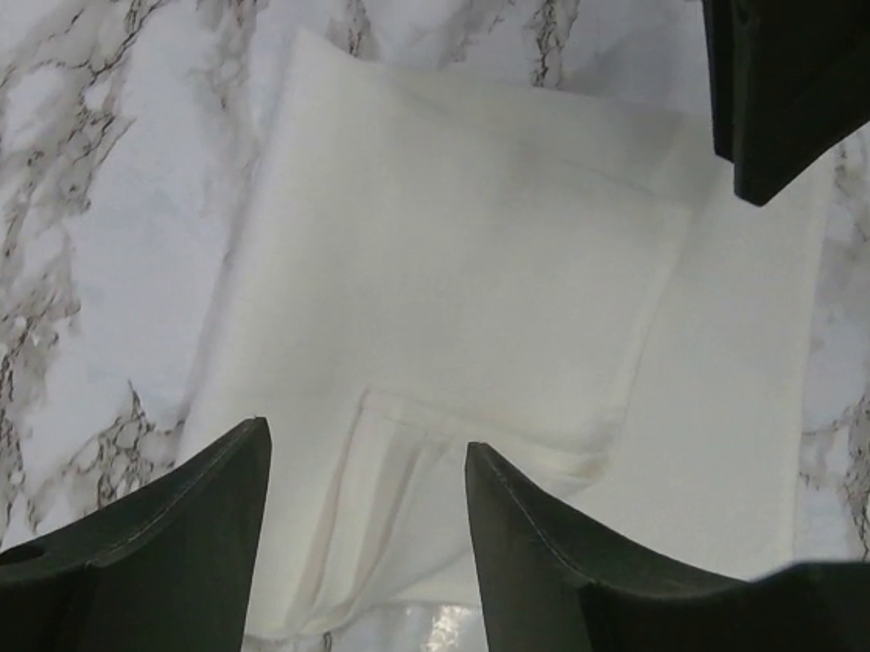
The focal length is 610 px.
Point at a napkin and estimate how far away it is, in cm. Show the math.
Pixel: (477, 265)
Edge pixels: (221, 322), (797, 445)
Size in pixels = √((797 - 221)² + (445 - 322)²) = 589 px
Real size ≈ 28.7 cm
Distance = focal length · real size / size in pixels = 610 · 28.7 / 589 = 29.7 cm
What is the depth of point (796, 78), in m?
0.197
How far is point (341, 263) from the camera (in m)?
0.279
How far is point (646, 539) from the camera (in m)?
0.289
